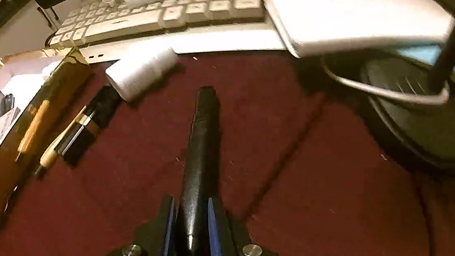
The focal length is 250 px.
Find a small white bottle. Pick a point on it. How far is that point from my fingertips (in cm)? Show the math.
Where the fingertips would meet: at (193, 206), depth ≈ 12.9 cm
Small white bottle: at (141, 71), depth ≈ 19.3 cm
Forward = object depth - fingertip depth = 19.3 - 12.9 = 6.4 cm
Right of the fingertips ≈ -4.1 cm
Down from the fingertips ≈ -8.9 cm
Total distance = √(forward² + right² + down²) = √(6.4² + (-4.1)² + (-8.9)²) = 11.7 cm
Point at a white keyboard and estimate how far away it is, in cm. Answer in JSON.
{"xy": [162, 11], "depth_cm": 23.2}
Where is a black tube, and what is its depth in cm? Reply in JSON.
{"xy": [90, 126], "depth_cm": 19.1}
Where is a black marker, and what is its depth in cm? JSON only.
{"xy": [200, 155], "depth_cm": 14.3}
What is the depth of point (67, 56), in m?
0.220
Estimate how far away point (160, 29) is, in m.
0.233
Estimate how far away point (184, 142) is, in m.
0.169
